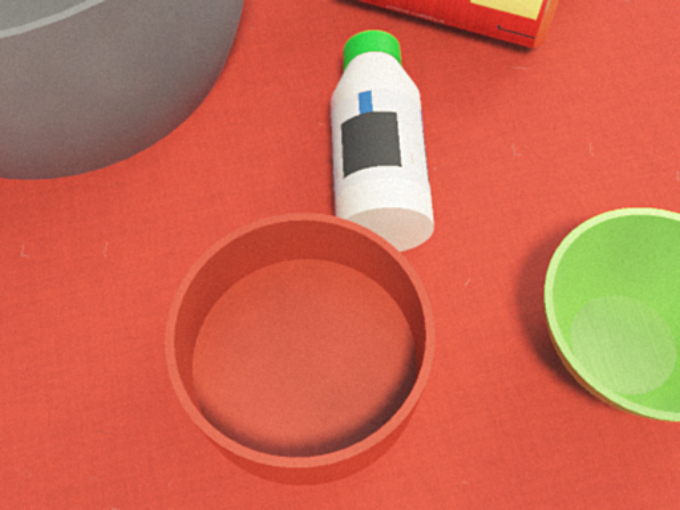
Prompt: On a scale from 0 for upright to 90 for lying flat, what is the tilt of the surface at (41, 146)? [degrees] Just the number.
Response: 13

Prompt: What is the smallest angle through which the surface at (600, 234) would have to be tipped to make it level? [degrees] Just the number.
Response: 73

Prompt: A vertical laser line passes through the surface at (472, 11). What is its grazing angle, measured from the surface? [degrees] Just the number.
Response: 1

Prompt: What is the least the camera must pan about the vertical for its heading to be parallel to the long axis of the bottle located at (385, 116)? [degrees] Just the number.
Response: 2

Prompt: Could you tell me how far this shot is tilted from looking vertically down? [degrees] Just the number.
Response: 27

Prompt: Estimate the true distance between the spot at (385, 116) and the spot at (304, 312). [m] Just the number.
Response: 0.10

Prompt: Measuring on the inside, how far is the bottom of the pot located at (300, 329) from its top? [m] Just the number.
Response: 0.04

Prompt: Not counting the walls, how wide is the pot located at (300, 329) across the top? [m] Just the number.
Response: 0.10

